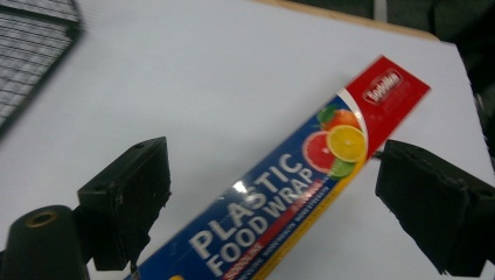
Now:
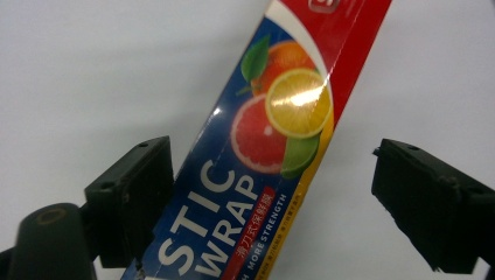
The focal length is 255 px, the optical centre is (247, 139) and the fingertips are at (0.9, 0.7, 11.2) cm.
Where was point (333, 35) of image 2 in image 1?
[374, 116]
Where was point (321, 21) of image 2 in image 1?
[369, 107]
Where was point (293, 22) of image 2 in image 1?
[352, 102]
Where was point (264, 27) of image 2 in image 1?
[335, 100]
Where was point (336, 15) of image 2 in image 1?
[379, 107]
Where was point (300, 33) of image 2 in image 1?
[355, 109]
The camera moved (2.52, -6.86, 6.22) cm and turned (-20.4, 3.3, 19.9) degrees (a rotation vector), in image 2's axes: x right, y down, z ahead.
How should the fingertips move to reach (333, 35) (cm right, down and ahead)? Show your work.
Same point in image 1: (374, 116)
Lens distortion: small
Corrected for the turn = (374, 116) rotated by (20.4, -3.3, -19.9) degrees = (338, -25)
Disparity in y = -25 - 35 = -60 px
Pixels from centre = -25 - 139 = -164 px
Depth = (focal length × move down - pixels from centre × move ahead) / disparity = (255 × (-6.86) - (-164) × 6.22) / (-60) = (-1749.3 - (-1020.08)) / (-60) = -729.22 / (-60) = 12.2 cm
Right of the camera = (x - centre x) × depth / focal length = (333 - 247) × 12.2 / 255 = 4.1 cm
Down from the camera = (y - centre y) × depth / focal length = (35 - 139) × 12.2 / 255 = -5.0 cm
From the fingertips = (right, down, depth) - fingertips = (4.1, -5.0, 12.2) - (0.9, 0.7, 11.2) = (3.2, -5.7, 1.0) cm
Between the fingers? no
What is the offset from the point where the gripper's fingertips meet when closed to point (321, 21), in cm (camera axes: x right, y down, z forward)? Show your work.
Same point in image 1: (369, 107)
Lens distortion: small
Corrected for the turn = (369, 107) rotated by (20.4, -3.3, -19.9) degrees = (331, -35)
Disparity in y = -35 - 21 = -56 px
Pixels from centre = -35 - 139 = -174 px
Depth = (focal length × move down - pixels from centre × move ahead) / disparity = (255 × (-6.86) - (-174) × 6.22) / (-56) = (-1749.3 - (-1082.28)) / (-56) = -667.02 / (-56) = 11.9 cm
Right of the camera = (x - centre x) × depth / focal length = (321 - 247) × 11.9 / 255 = 3.5 cm
Down from the camera = (y - centre y) × depth / focal length = (21 - 139) × 11.9 / 255 = -5.5 cm
From the fingertips = (right, down, depth) - fingertips = (3.5, -5.5, 11.9) - (0.9, 0.7, 11.2) = (2.6, -6.2, 0.7) cm
Between the fingers? no
